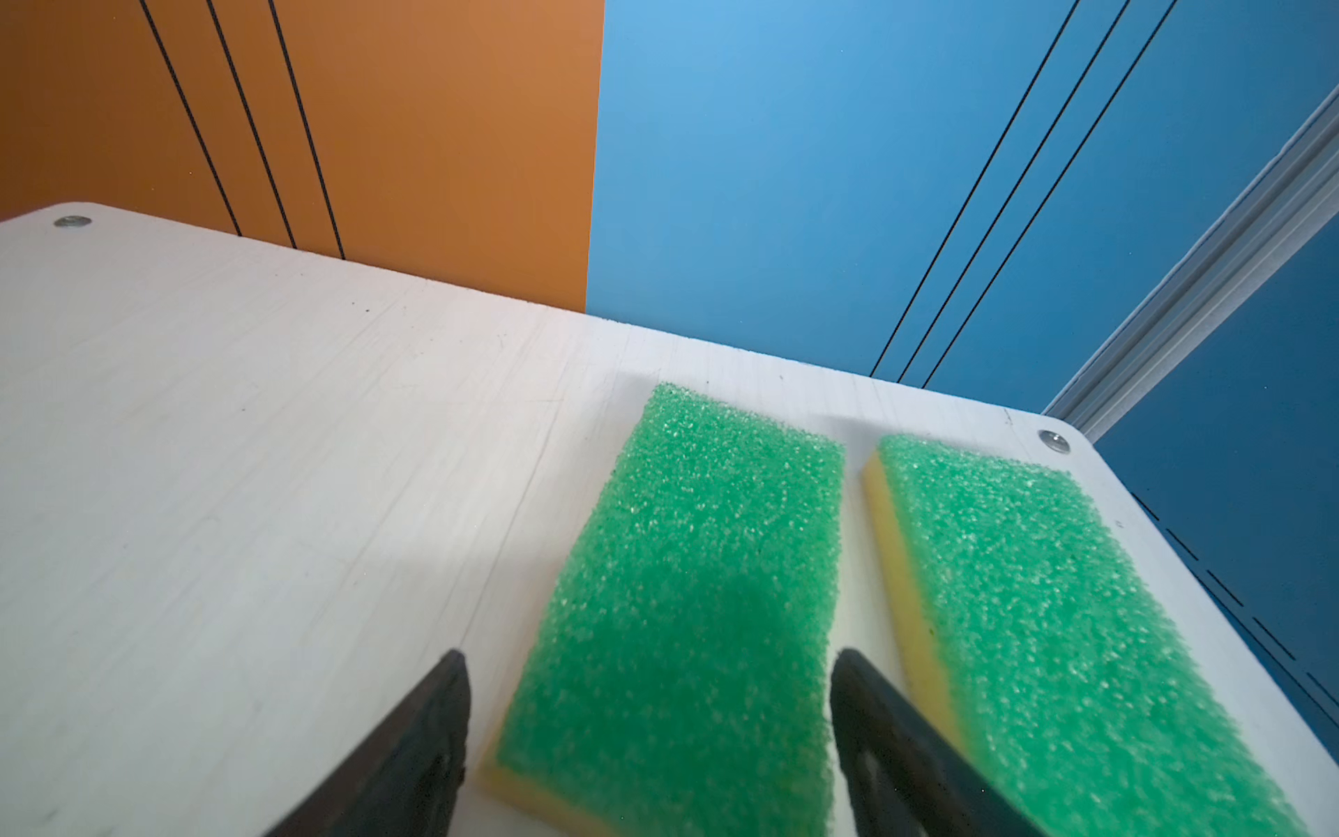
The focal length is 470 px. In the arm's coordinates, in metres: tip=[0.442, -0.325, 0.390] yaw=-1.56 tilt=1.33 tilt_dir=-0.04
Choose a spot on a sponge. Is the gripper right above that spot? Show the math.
Sponge: pixel (667, 727)
Spot straight below the gripper: (646, 687)
Offset right in the picture ≈ 0.005 m
Offset up in the picture ≈ -0.007 m
Picture right, in the arm's axes = (cos(yaw), sin(yaw)) = (cos(-1.56), sin(-1.56)) = (0.011, -1.000)
Picture up, in the arm's axes = (-sin(yaw), cos(yaw)) = (1.000, 0.011)
Move = offset right × picture right + offset up × picture up = 0.005 × (0.011, -1.000) + (-0.007) × (1.000, 0.011) = (-0.007, -0.005) m
Target = tip + move = (0.442, -0.325) + (-0.007, -0.005) = (0.435, -0.330) m
Length of the move = √((-0.007)² + (-0.005)²) = 0.009 m
Lined up (within 0.02 m)? 0.009 < 0.02, so yes
